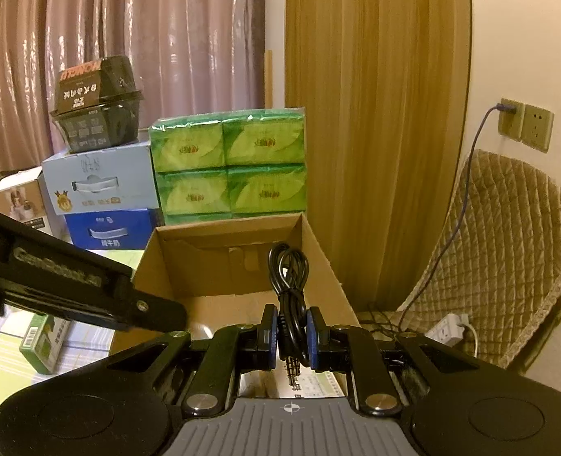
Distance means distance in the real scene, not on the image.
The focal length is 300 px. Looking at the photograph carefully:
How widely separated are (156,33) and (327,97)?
1.12m

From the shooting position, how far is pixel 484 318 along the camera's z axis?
548mm

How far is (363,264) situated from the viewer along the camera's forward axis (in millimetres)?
895

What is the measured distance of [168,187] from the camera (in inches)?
20.15

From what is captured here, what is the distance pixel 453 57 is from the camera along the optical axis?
61.4cm

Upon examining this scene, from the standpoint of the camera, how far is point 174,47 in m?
1.24

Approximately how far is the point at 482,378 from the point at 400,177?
785 mm

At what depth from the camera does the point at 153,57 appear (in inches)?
49.56

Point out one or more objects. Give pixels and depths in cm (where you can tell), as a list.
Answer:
- coiled black cable (290,276)
- black tub (96,109): 44.6 cm

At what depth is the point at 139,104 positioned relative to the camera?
508mm

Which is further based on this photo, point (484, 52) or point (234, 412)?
point (484, 52)

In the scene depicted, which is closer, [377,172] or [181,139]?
[181,139]

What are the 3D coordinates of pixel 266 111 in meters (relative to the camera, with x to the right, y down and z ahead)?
(-0.024, -0.192, 0.481)

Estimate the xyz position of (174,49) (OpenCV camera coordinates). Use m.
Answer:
(-0.521, -0.872, 1.248)

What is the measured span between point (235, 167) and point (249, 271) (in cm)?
17.4

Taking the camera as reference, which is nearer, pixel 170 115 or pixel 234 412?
pixel 234 412

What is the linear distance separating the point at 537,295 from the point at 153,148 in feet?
2.43

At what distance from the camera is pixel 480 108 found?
0.63 m
